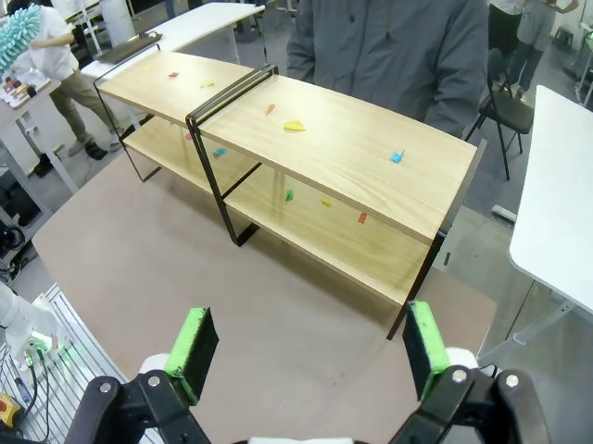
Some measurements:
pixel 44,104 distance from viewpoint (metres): 3.40
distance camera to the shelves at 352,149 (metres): 0.45
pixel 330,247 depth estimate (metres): 0.57
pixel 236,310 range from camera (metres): 0.68
